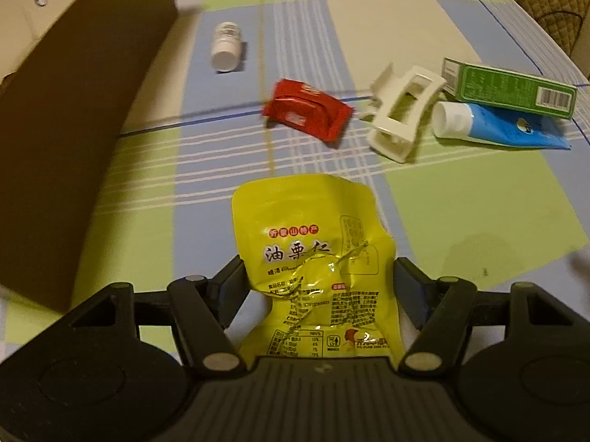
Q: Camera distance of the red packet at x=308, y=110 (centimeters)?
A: 24.2
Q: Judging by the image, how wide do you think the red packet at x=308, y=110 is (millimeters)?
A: 34
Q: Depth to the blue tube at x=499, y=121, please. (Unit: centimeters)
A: 24.8
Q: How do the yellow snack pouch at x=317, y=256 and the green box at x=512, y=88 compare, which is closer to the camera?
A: yellow snack pouch
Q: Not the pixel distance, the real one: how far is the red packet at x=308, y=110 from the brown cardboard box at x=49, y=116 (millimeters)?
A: 174
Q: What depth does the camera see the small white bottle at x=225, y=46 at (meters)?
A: 0.269
